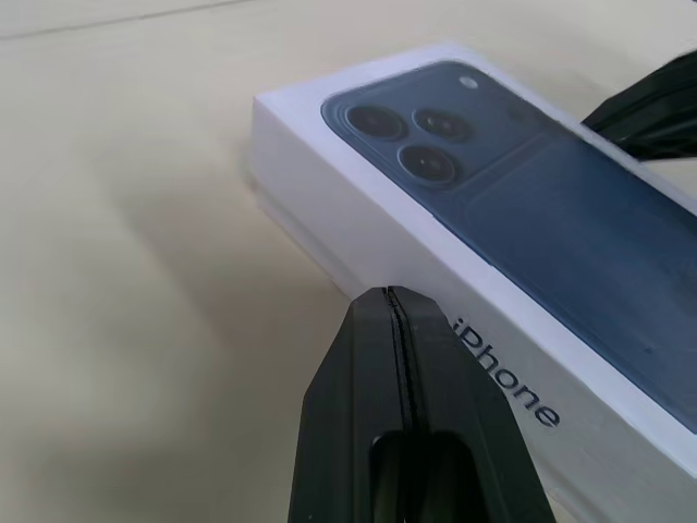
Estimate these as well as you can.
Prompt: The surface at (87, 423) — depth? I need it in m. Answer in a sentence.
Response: It's about 0.084 m away.

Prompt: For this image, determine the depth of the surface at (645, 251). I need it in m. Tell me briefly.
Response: Close to 0.103 m.

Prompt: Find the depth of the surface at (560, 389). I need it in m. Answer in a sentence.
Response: It's about 0.079 m away.

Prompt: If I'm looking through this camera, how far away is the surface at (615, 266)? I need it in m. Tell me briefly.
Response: Depth: 0.096 m.

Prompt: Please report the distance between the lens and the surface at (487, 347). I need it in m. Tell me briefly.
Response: Roughly 0.088 m.

